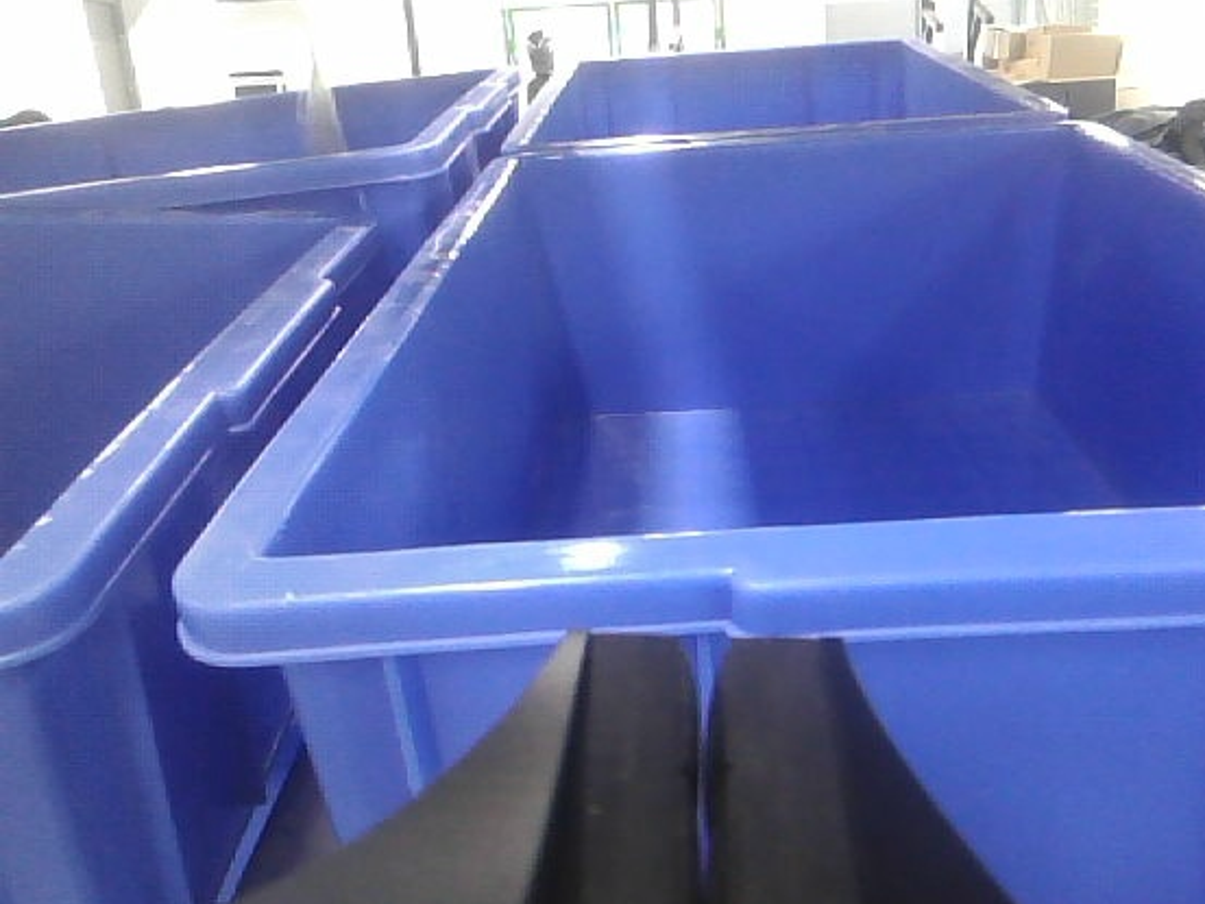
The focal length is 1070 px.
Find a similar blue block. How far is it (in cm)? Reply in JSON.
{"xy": [713, 92], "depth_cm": 104.0}
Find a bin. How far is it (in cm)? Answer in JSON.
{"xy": [162, 336], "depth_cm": 53.9}
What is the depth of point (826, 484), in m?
0.594
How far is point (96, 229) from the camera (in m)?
0.523
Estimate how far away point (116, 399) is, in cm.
54.9
